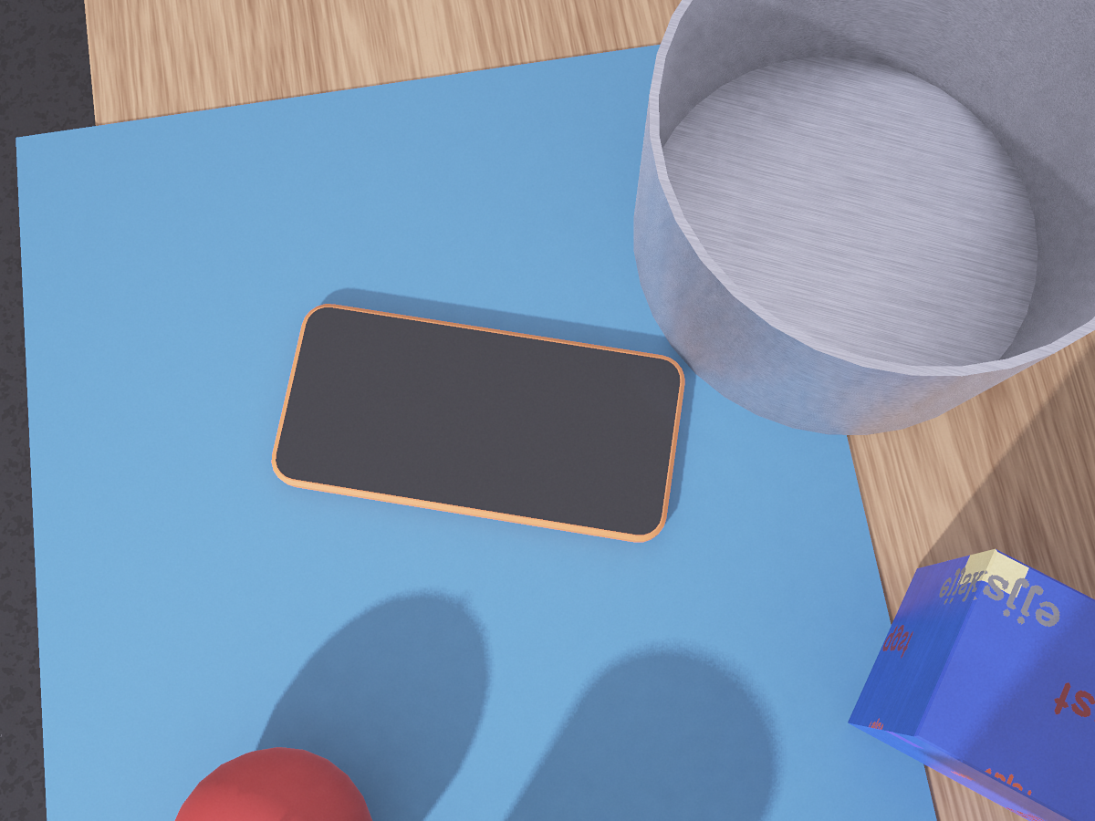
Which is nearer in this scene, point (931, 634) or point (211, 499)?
point (931, 634)

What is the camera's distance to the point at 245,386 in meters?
0.407

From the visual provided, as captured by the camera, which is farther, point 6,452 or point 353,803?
point 6,452

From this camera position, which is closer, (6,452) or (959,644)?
(959,644)

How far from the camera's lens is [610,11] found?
44.8 cm

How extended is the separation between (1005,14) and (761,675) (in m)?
0.258

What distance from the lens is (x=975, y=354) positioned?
0.406 m

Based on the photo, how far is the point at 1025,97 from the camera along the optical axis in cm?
40.1

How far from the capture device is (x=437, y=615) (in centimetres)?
38.7

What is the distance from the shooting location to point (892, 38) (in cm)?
41.9

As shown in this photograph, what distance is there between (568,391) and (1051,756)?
0.200 meters

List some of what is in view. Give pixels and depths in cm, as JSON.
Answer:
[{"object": "phone", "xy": [481, 422], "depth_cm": 39.5}]

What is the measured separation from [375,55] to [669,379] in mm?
189

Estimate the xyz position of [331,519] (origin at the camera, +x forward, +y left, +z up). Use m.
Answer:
(0.395, 0.082, -0.041)

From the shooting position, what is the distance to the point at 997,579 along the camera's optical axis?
318 millimetres

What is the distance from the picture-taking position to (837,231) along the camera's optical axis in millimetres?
418

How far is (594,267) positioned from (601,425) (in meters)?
0.068

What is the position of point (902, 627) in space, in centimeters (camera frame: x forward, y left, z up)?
(37.1, -12.7, -7.7)
